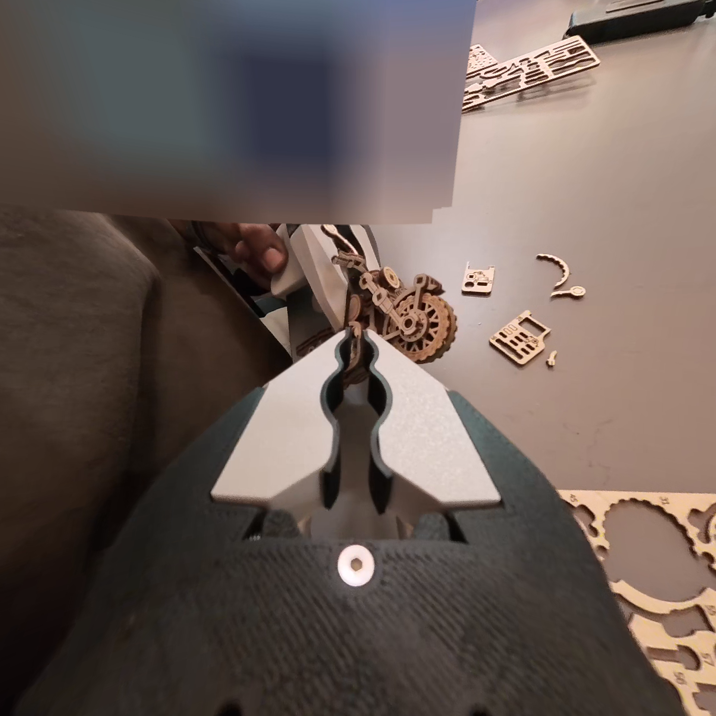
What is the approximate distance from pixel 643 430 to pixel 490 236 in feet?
0.594

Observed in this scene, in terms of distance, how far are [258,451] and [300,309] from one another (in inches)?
8.47

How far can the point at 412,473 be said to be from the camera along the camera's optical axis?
0.069 m

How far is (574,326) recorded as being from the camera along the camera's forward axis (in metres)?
0.202

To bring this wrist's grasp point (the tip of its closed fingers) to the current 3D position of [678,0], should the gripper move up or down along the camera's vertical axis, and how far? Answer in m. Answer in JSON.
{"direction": "up", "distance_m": 0.402}

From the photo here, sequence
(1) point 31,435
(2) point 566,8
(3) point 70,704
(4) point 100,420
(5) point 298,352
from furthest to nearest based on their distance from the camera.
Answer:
(2) point 566,8 → (5) point 298,352 → (4) point 100,420 → (1) point 31,435 → (3) point 70,704

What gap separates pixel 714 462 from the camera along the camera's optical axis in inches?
5.85

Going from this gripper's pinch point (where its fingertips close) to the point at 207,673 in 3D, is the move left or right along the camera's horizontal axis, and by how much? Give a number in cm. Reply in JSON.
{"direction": "left", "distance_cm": 2.0}

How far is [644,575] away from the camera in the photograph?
134 mm

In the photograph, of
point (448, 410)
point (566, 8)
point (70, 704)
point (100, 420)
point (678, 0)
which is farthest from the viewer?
point (566, 8)

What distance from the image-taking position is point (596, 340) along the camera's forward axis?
0.194 metres

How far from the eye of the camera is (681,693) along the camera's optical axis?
11.3cm

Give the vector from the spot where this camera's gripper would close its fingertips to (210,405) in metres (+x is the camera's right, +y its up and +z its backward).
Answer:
(-0.111, -0.050, -0.072)

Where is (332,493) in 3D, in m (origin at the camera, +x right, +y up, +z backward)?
(-0.006, -0.035, -0.077)

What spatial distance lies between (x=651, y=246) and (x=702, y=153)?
0.398 ft

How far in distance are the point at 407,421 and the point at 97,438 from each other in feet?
0.496

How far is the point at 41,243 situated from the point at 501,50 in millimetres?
627

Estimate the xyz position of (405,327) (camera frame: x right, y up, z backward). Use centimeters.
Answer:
(2.2, 1.4, -14.1)

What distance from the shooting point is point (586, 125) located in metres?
0.310

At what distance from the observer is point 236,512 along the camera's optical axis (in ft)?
0.202

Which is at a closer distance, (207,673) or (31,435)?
(207,673)

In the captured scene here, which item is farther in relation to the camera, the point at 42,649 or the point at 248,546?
the point at 42,649

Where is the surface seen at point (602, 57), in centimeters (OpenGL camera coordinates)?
(30.0, 37.0, -37.0)

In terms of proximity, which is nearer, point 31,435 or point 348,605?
point 348,605

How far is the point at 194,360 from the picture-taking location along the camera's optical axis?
23.7cm

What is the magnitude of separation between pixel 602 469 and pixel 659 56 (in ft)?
1.612

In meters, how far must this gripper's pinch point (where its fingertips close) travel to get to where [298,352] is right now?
0.072
